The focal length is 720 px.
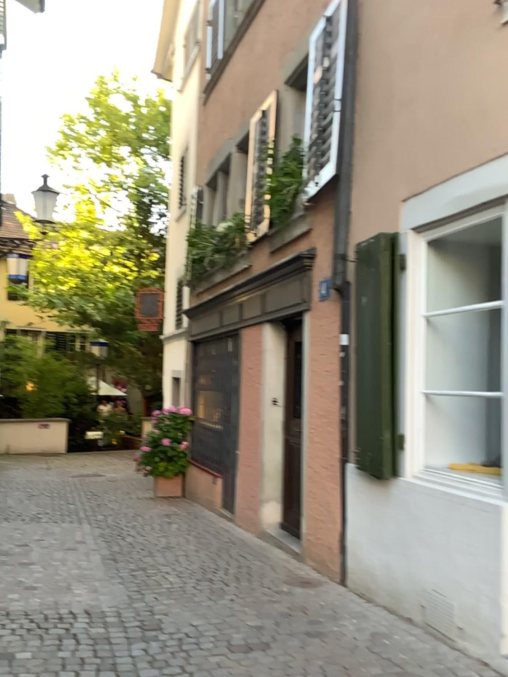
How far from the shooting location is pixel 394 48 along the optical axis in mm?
4647

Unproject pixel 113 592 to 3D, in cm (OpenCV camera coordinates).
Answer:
(-92, 167, 467)

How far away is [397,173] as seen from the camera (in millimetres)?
4505

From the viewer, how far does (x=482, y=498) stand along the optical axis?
12.0 ft

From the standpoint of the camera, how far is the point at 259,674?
11.0ft

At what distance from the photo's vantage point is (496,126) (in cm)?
367

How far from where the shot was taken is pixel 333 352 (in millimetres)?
5005

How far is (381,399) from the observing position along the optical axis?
4.59 meters

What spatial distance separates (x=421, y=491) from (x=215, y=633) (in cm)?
141

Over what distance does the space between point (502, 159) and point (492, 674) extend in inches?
96.7

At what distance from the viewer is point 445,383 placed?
4477 millimetres

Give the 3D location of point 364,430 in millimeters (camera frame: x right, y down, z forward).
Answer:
(721, 604, 4721)

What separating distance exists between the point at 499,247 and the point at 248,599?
266 cm

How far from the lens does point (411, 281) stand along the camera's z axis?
4.43 m

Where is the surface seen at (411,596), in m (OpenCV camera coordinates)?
(0.90, 1.48, 4.13)
